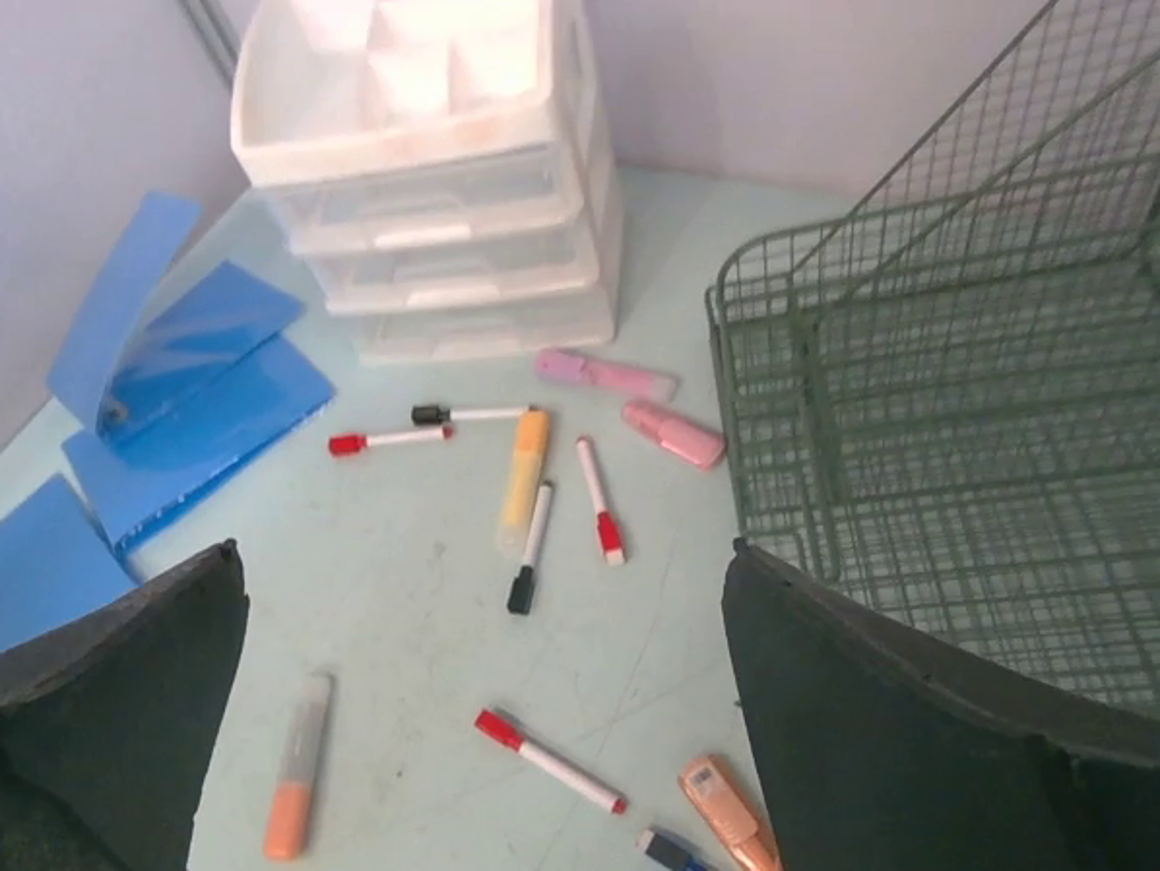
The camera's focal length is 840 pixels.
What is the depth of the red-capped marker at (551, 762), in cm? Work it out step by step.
True span ≈ 10.4 cm
Edge pixels: (478, 716), (625, 810)
Span in pixels = √((625 - 478)² + (810 - 716)²) = 174 px
Distance from the camera = focal length × true span / span in pixels = 840 × 10.4 / 174 = 50.2 cm
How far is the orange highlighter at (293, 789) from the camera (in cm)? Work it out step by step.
True span ≈ 11.9 cm
Edge pixels: (282, 859), (313, 676)
Span in pixels = √((313 - 282)² + (859 - 676)²) = 186 px
Distance from the camera = focal length × true span / span in pixels = 840 × 11.9 / 186 = 53.7 cm
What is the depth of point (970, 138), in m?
0.622
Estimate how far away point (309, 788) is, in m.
0.535
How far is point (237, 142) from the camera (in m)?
0.578
